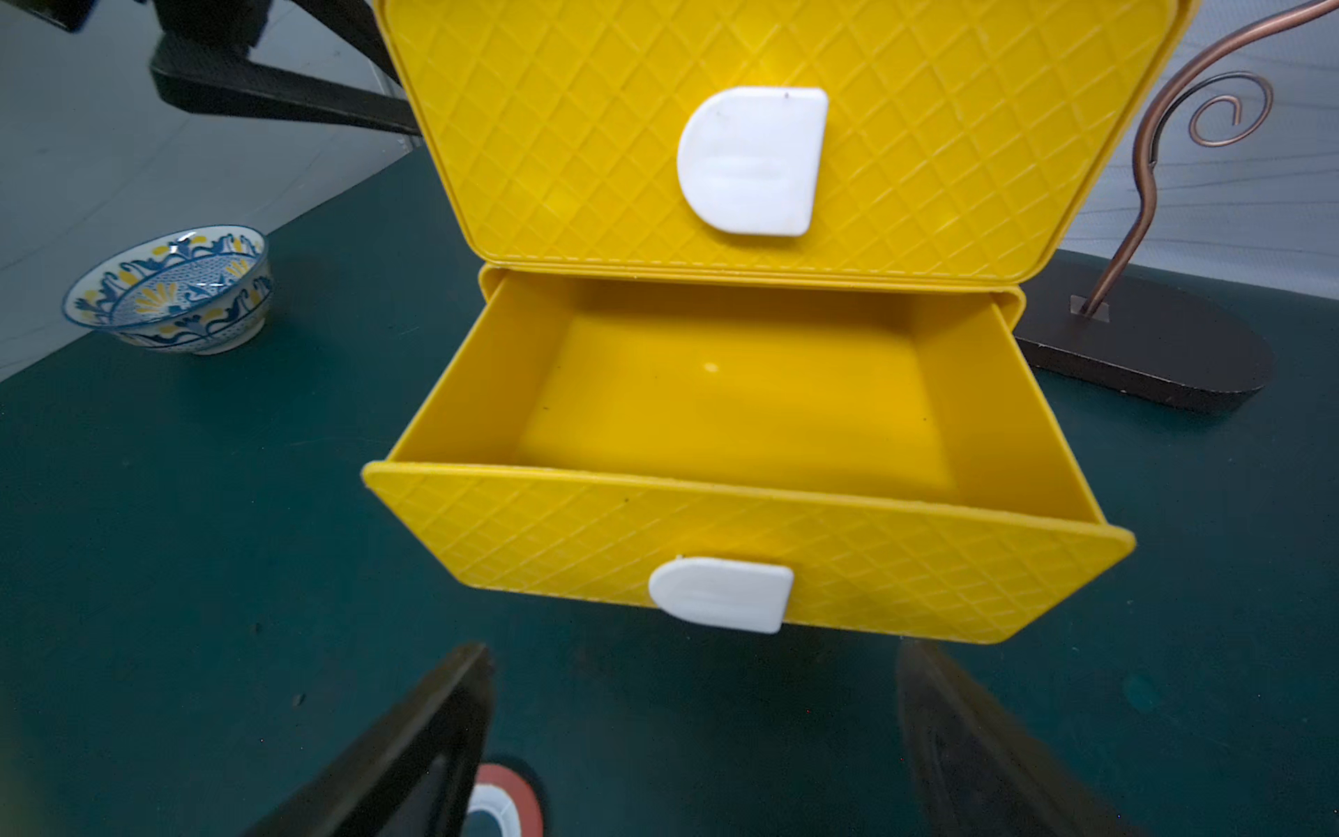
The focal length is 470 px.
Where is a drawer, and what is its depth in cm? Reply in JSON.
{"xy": [830, 434], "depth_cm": 20.4}
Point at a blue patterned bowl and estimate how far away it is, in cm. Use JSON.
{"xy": [178, 268], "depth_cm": 38.2}
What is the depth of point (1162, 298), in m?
0.365
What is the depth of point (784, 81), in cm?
12.1
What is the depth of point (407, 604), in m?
0.245
